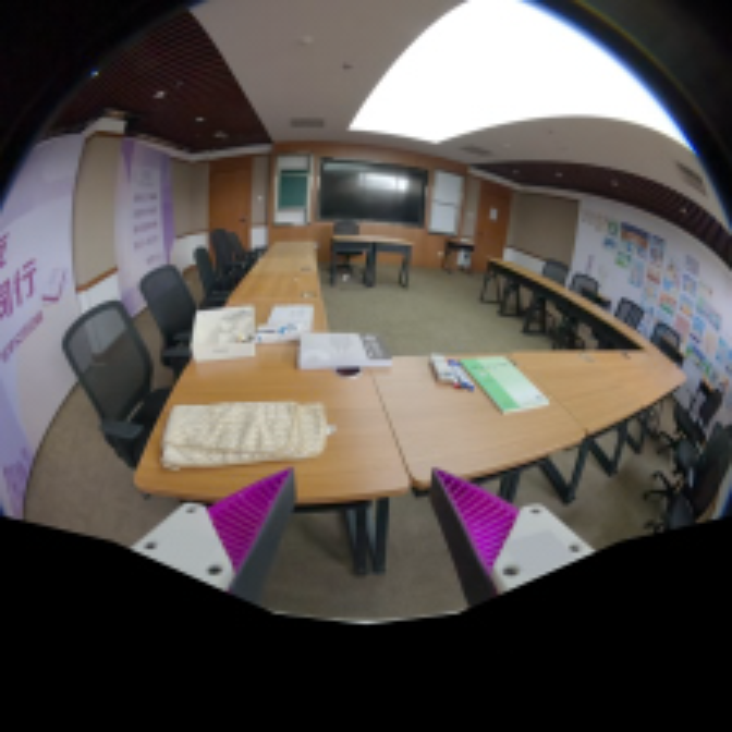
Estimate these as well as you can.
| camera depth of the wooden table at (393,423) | 67.3 cm. |
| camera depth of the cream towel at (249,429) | 56.1 cm. |
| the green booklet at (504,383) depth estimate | 85.3 cm. |
